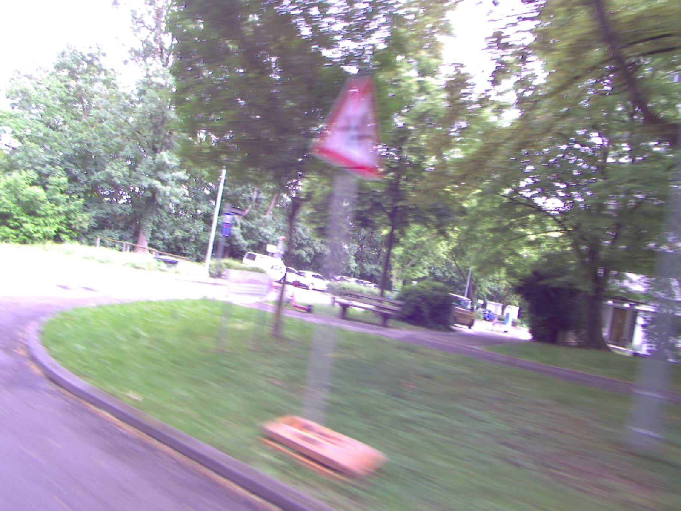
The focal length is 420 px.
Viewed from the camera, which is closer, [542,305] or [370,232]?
[370,232]

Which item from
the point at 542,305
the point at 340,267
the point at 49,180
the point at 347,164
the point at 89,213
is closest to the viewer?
the point at 347,164

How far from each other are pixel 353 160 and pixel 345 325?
878 cm

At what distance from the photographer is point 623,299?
23548 mm

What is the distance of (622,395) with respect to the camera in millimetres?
7393

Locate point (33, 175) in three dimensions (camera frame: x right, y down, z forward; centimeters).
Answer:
(-1816, -453, 2485)

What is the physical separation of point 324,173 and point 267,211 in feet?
108

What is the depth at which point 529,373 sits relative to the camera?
26.1 ft

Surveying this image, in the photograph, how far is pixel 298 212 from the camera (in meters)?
8.52

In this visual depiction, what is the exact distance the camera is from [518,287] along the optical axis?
2433 cm

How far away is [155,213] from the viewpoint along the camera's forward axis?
34.3 meters

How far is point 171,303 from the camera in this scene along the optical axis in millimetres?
9991

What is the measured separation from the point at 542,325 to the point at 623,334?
8547 millimetres

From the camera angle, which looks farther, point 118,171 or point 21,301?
point 118,171

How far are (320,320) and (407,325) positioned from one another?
4.38 meters

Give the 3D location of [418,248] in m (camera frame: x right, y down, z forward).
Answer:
(6.87, -0.61, 37.07)

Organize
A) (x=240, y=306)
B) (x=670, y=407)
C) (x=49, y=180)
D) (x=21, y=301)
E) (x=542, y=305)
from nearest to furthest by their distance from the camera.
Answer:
1. (x=670, y=407)
2. (x=21, y=301)
3. (x=240, y=306)
4. (x=542, y=305)
5. (x=49, y=180)

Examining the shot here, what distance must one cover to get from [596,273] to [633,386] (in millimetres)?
11368

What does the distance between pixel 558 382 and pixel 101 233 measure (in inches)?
1177

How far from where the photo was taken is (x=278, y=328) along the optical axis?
8.34 meters

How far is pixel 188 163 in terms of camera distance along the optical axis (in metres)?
8.97

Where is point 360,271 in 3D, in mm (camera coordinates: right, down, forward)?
(3156, 2475, 65349)

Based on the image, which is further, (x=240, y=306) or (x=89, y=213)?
(x=89, y=213)
